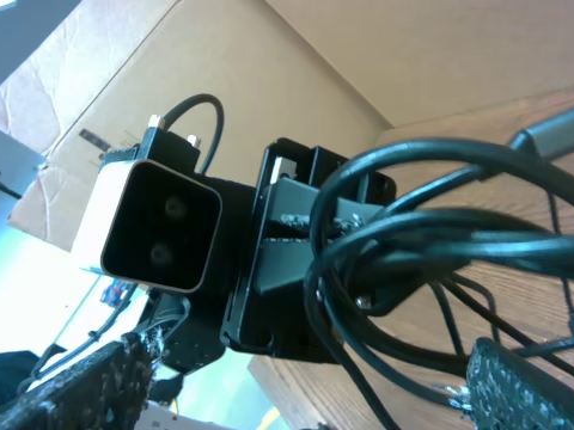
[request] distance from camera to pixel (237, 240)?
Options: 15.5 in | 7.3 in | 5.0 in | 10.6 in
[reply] 7.3 in
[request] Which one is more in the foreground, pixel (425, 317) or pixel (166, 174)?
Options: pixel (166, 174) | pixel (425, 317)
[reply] pixel (166, 174)
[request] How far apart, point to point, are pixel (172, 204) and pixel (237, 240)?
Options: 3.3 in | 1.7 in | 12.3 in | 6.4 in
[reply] 1.7 in
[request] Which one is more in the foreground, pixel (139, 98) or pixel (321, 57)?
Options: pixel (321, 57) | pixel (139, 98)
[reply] pixel (139, 98)
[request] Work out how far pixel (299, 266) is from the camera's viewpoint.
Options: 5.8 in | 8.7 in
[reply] 5.8 in
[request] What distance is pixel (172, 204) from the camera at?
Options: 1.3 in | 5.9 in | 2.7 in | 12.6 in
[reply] 5.9 in
